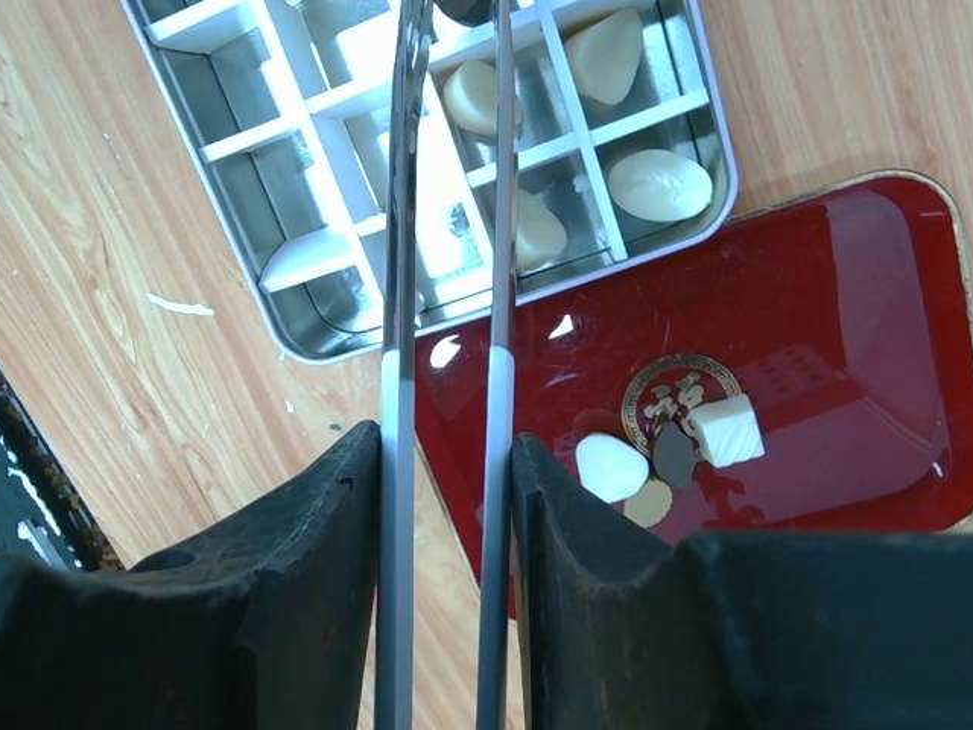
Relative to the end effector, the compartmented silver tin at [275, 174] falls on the left.
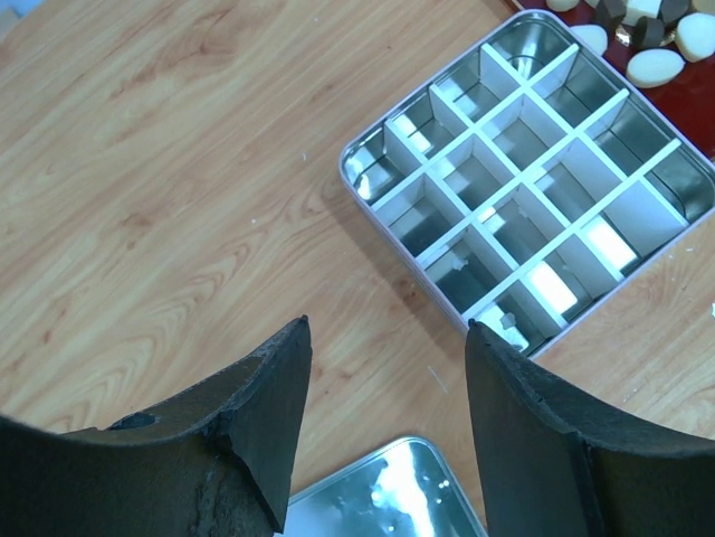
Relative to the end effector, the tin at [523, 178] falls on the right.
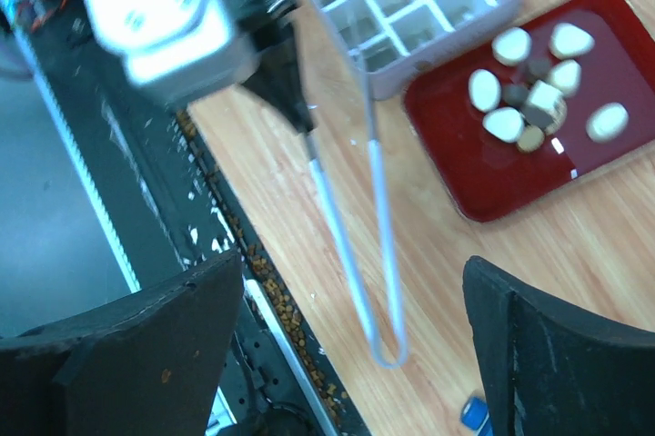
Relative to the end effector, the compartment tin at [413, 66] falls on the right.
